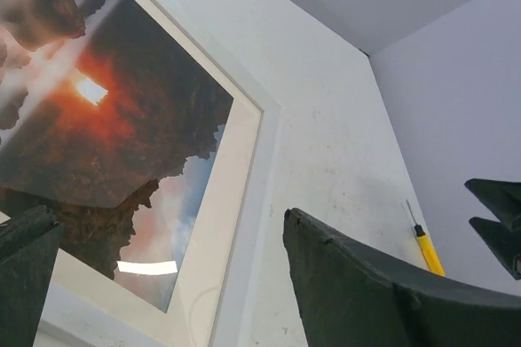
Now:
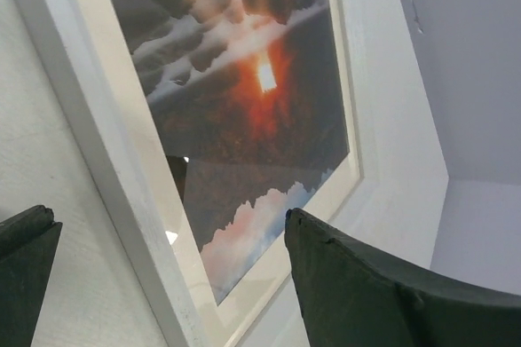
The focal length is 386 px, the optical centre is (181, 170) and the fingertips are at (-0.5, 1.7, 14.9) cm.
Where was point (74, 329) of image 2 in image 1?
out of view
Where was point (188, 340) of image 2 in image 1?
out of view
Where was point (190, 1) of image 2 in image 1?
out of view
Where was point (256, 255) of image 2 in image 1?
[182, 244]
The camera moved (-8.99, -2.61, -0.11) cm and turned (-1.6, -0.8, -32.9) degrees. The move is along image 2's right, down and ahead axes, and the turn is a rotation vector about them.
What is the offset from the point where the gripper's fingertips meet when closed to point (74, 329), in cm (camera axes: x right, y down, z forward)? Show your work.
Same point in image 1: out of view, so can't triangulate
Depth: about 20.9 cm
Right of the camera = (x - centre x) * depth / focal length = (74 - 181) * 20.9 / 386 = -5.8 cm
Down from the camera = (y - centre y) * depth / focal length = (329 - 170) * 20.9 / 386 = 8.6 cm
Offset = (right, down, depth) - fingertips = (-5.8, 8.6, 20.9) - (-0.5, 1.7, 14.9) = (-5.3, 6.9, 6.0) cm
Would the fingertips close on that exact spot? no
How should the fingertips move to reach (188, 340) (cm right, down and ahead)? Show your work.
Same point in image 1: out of view, so can't triangulate
Depth: about 24.9 cm
Right of the camera = (x - centre x) * depth / focal length = (188 - 181) * 24.9 / 386 = 0.5 cm
Down from the camera = (y - centre y) * depth / focal length = (340 - 170) * 24.9 / 386 = 11.0 cm
Offset = (right, down, depth) - fingertips = (0.5, 11.0, 24.9) - (-0.5, 1.7, 14.9) = (1.0, 9.3, 10.0) cm
Would the fingertips close on that exact spot? no
